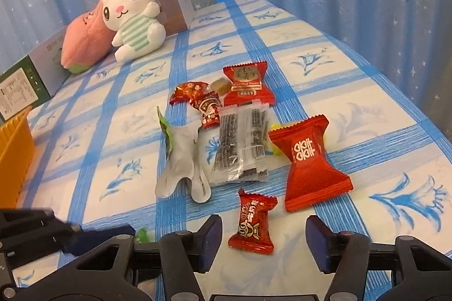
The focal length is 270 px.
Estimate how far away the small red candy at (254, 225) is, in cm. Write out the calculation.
Actual size ≈ 3.8 cm
Edges: (249, 251), (261, 194)
Apparent size = √((261 − 249)² + (251 − 194)²) = 58 px
Distance from the camera = focal length × actual size ÷ apparent size = 270 × 3.8 ÷ 58 = 17.7 cm
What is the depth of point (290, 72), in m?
0.317
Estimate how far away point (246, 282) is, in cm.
15.8
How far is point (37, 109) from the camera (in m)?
0.472
